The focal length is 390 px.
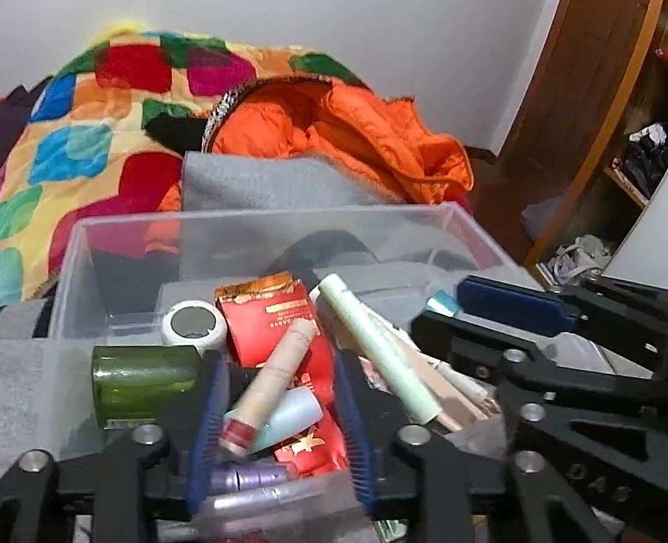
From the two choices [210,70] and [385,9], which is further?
[385,9]

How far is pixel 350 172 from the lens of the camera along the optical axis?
45.4 centimetres

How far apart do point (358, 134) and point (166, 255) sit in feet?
1.051

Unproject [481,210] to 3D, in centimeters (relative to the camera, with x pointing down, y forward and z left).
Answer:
(-30.7, 188.2, -76.3)

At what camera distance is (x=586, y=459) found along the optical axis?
7.2 cm

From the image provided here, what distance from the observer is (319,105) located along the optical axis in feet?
1.541

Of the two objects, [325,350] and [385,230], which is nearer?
[325,350]

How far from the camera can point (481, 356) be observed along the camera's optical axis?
0.130 metres

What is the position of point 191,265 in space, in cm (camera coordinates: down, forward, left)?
(-0.4, 22.2, 8.5)

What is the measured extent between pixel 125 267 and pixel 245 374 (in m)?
0.097

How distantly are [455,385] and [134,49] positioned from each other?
77.5 cm

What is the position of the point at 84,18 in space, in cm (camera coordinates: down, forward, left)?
(-99.8, 103.9, 93.4)

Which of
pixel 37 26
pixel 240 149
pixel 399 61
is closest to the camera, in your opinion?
pixel 240 149

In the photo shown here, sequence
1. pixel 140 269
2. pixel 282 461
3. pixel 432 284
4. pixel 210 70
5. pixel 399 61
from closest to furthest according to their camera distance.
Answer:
pixel 282 461 → pixel 140 269 → pixel 432 284 → pixel 210 70 → pixel 399 61

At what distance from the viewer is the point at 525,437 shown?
8.7cm

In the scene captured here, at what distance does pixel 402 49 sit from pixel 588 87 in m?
1.046

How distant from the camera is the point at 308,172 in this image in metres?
0.406

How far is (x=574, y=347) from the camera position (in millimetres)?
188

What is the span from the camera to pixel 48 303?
22.3cm

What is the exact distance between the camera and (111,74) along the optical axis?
0.556 meters

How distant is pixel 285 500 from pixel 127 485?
0.199ft

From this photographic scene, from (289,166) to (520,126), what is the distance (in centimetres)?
224.2

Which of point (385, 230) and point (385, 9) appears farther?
point (385, 9)
